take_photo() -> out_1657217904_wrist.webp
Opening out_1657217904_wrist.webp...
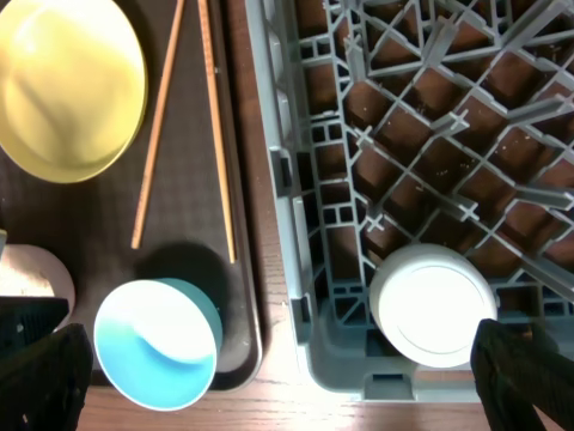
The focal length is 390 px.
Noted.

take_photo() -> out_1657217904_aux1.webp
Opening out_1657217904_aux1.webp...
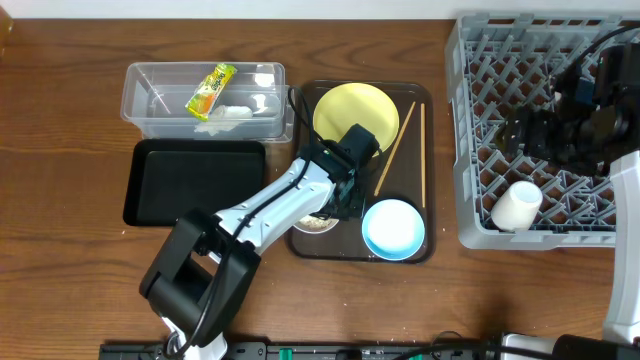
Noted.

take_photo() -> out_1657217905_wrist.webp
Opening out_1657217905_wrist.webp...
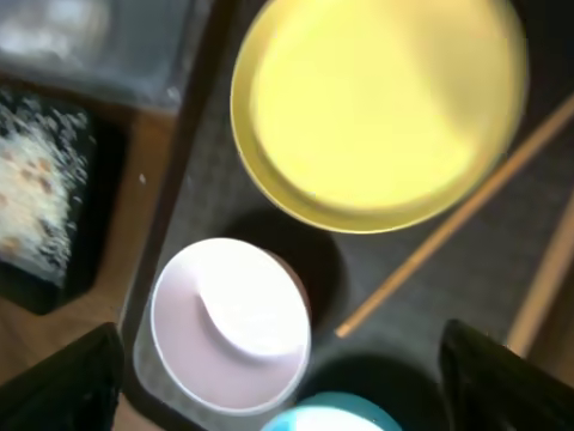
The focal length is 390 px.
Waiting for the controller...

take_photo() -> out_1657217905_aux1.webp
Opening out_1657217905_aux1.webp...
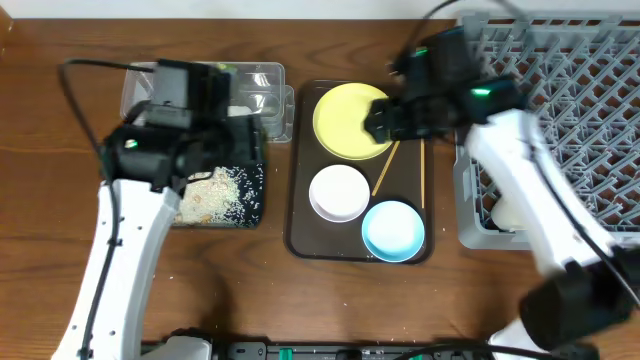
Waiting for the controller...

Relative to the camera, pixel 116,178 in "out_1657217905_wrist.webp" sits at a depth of 33.9 centimetres.
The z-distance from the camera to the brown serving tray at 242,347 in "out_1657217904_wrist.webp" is 36.5 centimetres.
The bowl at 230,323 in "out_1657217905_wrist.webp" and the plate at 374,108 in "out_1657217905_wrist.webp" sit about 19.5 centimetres from each other.
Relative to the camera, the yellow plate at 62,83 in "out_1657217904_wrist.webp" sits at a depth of 37.0 centimetres.
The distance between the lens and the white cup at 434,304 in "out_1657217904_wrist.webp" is 20.1 centimetres.
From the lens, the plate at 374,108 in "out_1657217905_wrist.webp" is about 26.8 centimetres away.
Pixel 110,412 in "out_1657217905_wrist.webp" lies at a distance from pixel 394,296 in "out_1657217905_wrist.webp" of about 21.4 centimetres.
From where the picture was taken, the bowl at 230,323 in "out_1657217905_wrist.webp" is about 30.8 centimetres away.
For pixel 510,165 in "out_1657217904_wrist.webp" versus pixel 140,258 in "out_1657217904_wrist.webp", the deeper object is pixel 140,258 in "out_1657217904_wrist.webp".
